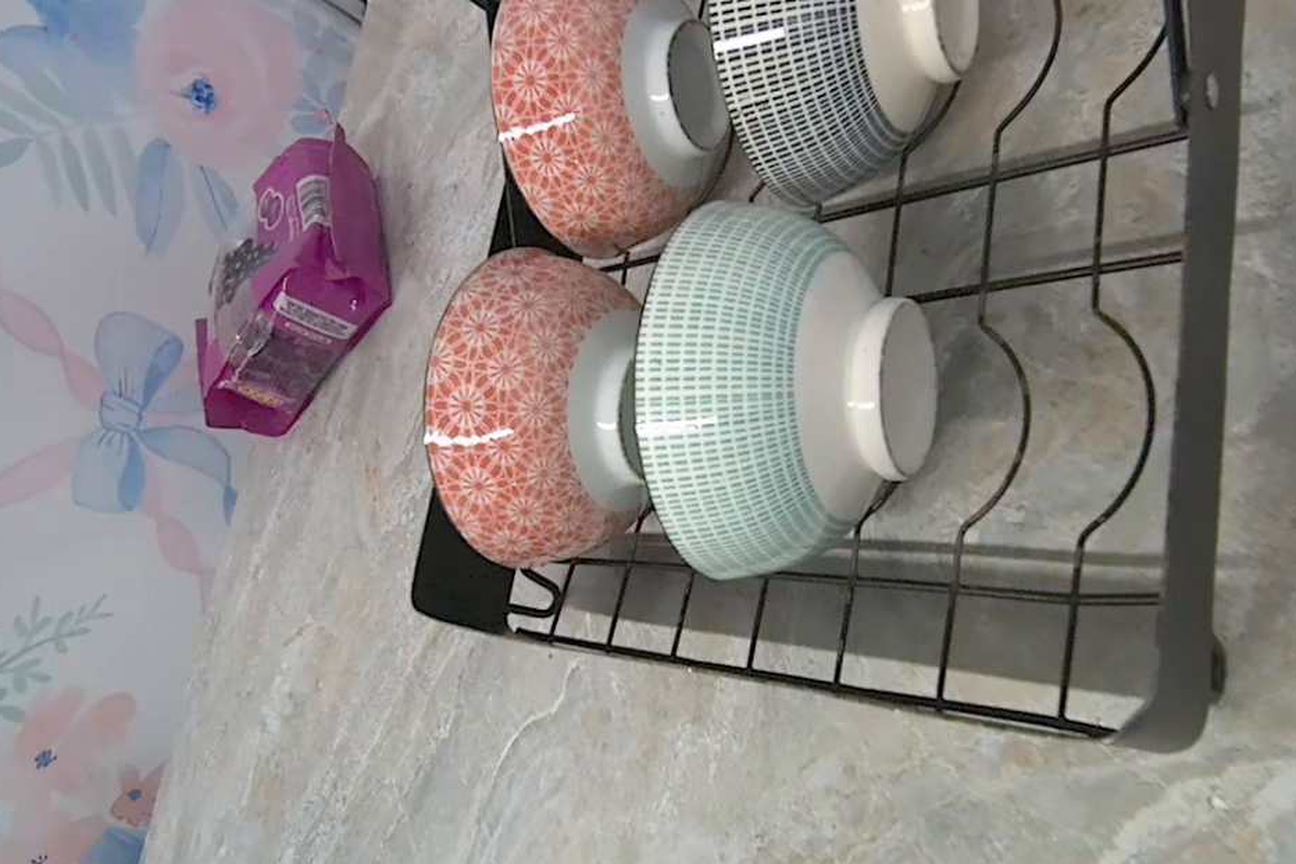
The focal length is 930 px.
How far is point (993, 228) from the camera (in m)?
0.331
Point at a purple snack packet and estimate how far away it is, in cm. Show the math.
Pixel: (302, 279)
Endpoints: (230, 427), (363, 161)
Span in the image = √((363 - 230)² + (427 - 161)²) = 297 px
True span ≈ 19.6 cm
Distance from the camera = focal length × true span / span in the image = 930 × 19.6 / 297 = 61.4 cm
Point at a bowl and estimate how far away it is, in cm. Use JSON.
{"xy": [784, 372], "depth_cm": 25.7}
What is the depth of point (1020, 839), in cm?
27.5
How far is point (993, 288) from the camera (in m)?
0.314
